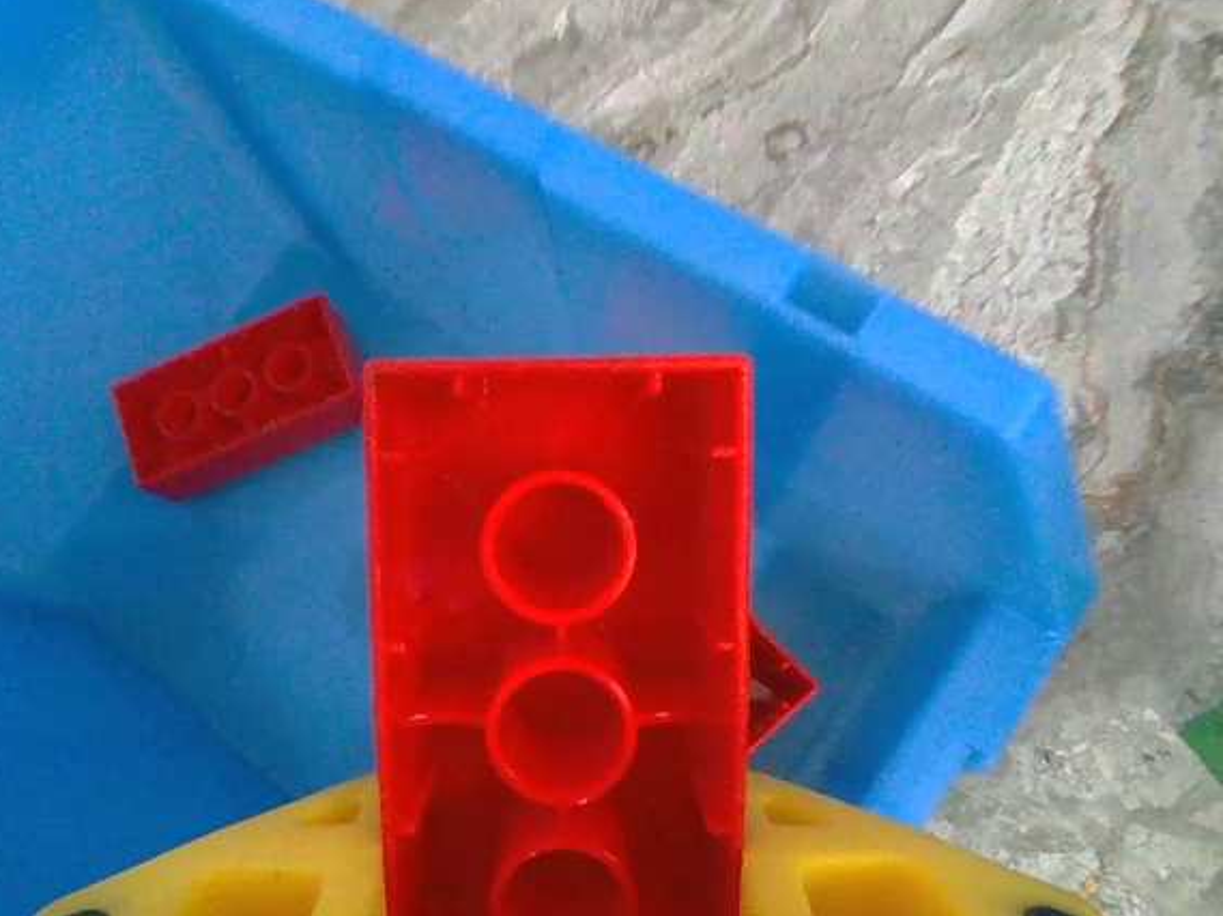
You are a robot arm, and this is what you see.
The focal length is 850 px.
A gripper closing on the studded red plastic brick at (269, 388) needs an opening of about 4 cm.
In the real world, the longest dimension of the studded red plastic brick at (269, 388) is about 7 cm.
